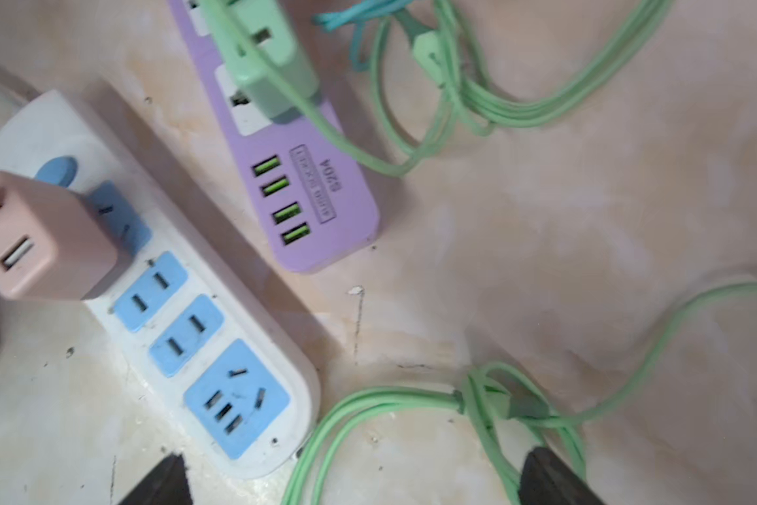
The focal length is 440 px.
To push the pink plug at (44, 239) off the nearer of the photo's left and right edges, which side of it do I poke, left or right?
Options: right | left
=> right
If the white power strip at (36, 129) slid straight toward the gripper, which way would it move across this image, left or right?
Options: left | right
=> right
